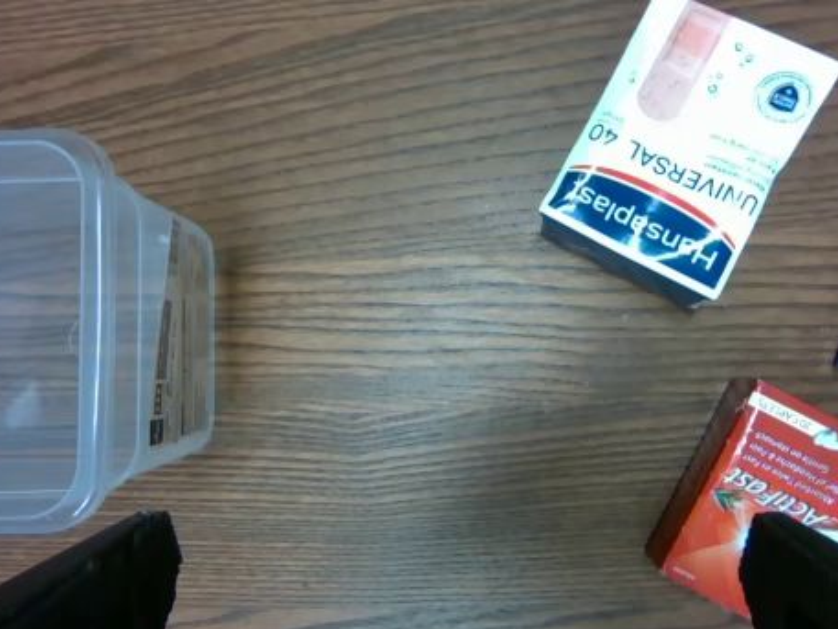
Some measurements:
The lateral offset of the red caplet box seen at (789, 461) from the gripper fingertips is 13 centimetres right.
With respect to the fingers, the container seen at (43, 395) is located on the left.
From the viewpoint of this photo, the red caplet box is 23 centimetres away.
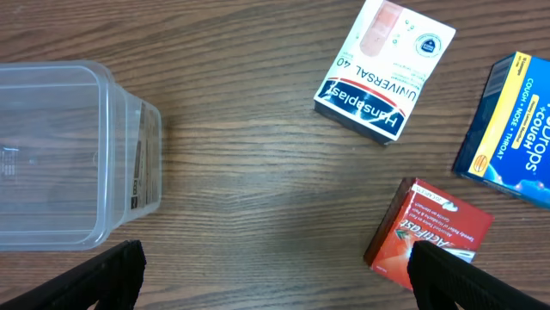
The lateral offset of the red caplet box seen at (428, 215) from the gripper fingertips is 13 centimetres right.
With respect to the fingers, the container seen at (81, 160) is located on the left.
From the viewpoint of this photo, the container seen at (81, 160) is 30 centimetres away.
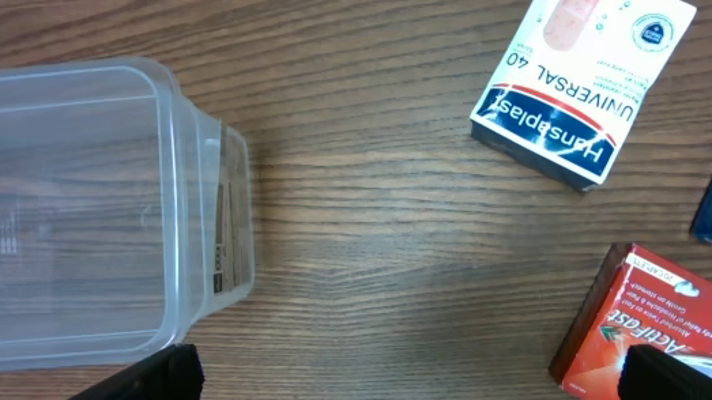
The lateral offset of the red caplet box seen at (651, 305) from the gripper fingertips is 13 centimetres right.
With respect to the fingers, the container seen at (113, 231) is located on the left.
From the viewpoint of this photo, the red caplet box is 23 centimetres away.
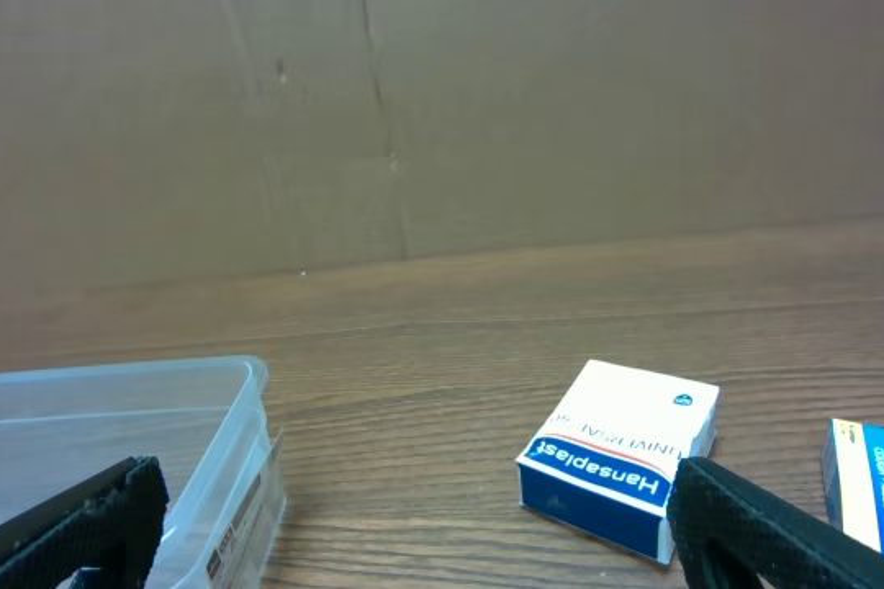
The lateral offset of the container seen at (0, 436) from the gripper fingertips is 26 centimetres left.
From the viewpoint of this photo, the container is 34 centimetres away.
